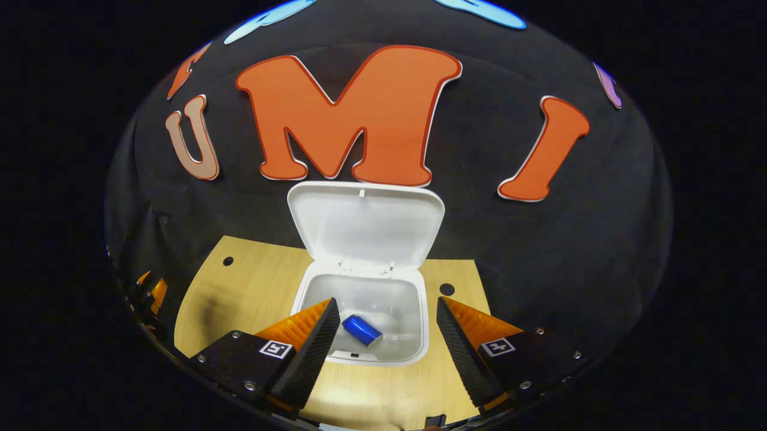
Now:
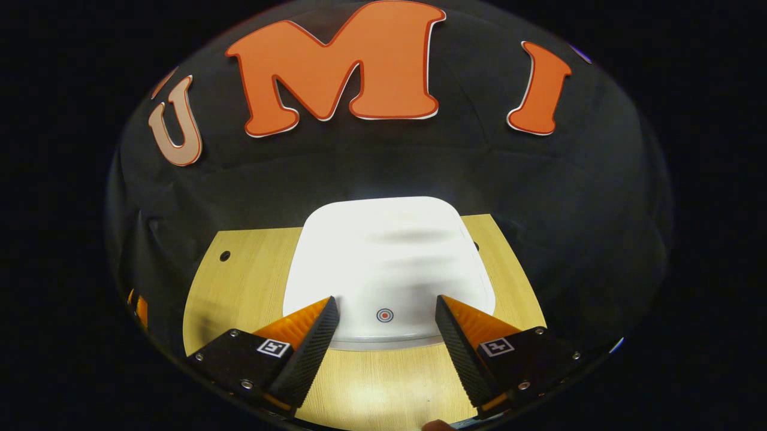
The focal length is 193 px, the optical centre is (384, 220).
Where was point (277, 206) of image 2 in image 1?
[282, 230]
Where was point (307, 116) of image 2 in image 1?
[314, 170]
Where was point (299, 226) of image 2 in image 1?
[301, 248]
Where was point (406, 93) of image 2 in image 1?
[403, 164]
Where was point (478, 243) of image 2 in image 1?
[454, 286]
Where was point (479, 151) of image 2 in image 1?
[466, 213]
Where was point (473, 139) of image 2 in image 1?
[461, 204]
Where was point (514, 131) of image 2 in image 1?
[503, 199]
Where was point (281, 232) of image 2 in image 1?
[283, 250]
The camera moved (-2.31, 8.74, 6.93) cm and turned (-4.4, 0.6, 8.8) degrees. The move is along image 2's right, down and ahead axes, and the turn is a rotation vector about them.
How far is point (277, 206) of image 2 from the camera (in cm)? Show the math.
Same point in image 1: (282, 230)
Lens distortion: too large to triangulate
Depth ≈ 47.8 cm
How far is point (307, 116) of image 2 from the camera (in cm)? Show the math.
Same point in image 1: (314, 170)
Lens distortion: too large to triangulate
Depth ≈ 26.0 cm
